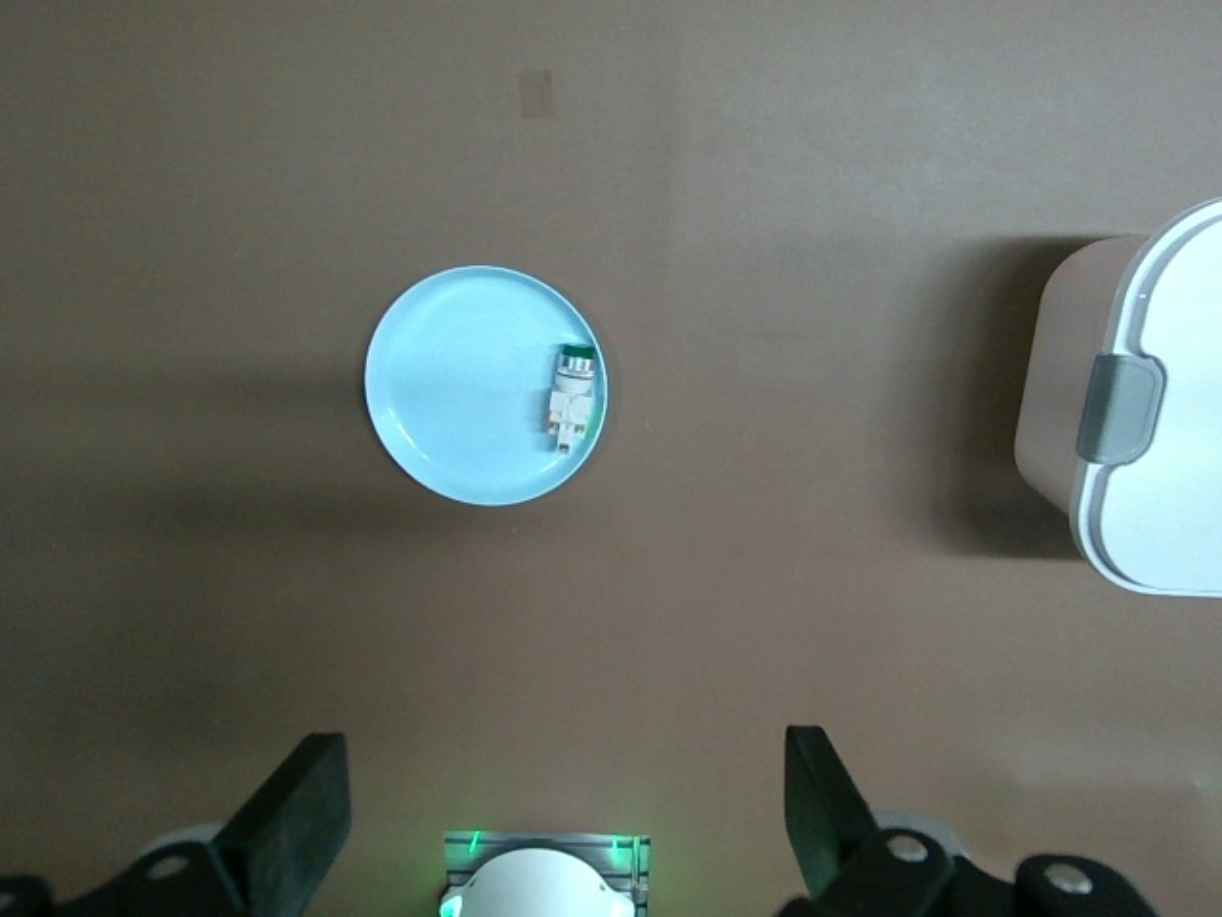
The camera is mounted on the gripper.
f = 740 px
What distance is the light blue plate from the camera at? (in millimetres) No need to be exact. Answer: 572
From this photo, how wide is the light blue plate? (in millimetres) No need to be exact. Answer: 184
